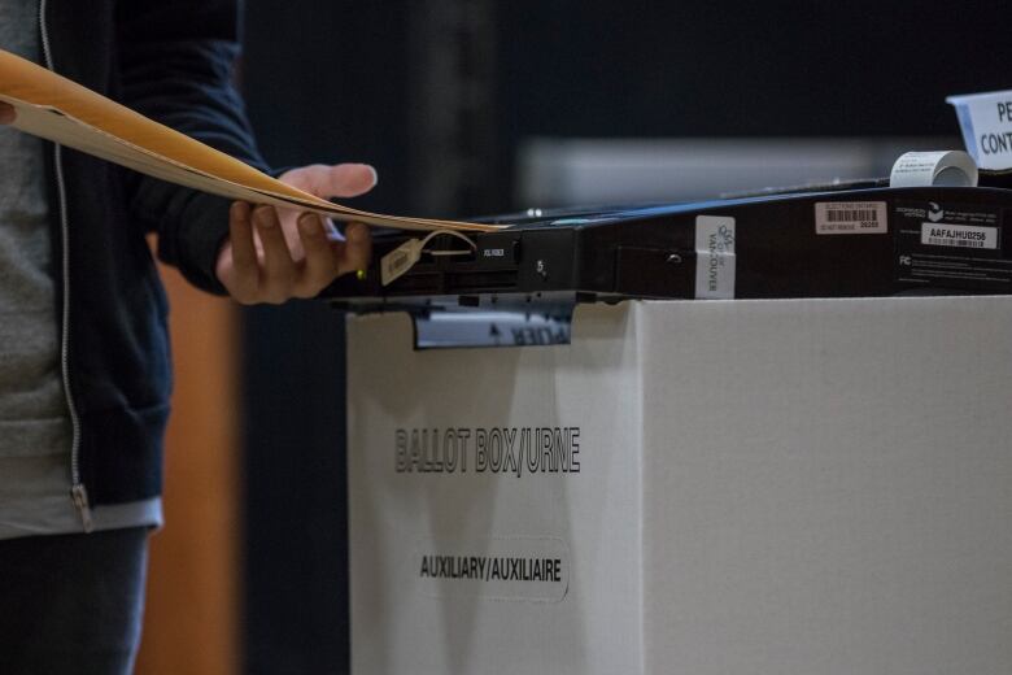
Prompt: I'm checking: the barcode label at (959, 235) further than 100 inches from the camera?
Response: no

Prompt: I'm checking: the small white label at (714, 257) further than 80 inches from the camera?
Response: no

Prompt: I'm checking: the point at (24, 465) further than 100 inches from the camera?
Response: no

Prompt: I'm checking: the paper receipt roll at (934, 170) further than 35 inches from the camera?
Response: yes

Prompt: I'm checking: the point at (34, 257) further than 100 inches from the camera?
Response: no

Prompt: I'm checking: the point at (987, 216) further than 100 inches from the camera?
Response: no

